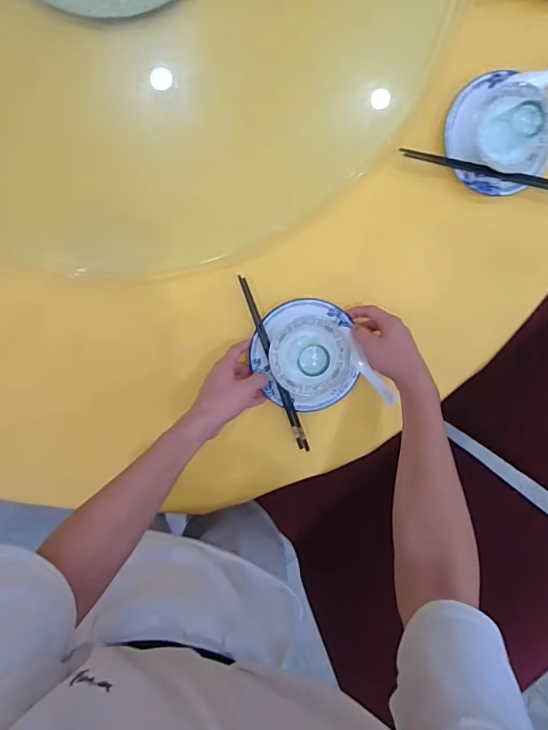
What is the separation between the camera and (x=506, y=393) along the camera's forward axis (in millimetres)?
893

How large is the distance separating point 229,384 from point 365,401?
0.246 meters

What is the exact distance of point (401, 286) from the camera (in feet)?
2.312

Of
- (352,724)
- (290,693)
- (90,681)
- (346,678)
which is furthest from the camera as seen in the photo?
(346,678)

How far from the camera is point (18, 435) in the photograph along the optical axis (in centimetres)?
83.9

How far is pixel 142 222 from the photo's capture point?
0.700m

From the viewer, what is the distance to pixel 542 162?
0.658 meters

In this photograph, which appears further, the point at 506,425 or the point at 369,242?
the point at 506,425

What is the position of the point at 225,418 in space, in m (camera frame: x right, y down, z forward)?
(-0.060, 0.065, 0.568)

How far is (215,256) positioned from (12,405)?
463 mm

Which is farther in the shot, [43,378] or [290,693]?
[43,378]

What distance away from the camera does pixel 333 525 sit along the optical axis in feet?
2.945

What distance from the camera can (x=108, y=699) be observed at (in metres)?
0.295

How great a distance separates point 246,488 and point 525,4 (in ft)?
2.645

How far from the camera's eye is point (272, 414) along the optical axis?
28.39 inches

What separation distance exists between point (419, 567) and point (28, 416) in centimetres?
70.7

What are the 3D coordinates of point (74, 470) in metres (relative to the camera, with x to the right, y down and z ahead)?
(-0.370, 0.195, 0.858)

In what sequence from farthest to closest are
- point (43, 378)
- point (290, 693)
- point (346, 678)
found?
point (43, 378) → point (346, 678) → point (290, 693)

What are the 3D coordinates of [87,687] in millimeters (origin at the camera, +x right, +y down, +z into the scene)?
(-120, 208, 300)

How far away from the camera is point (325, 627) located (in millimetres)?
835

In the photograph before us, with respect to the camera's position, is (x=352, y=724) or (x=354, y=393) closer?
(x=352, y=724)

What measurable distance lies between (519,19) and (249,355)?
0.607m

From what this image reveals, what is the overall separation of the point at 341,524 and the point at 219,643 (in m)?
0.396
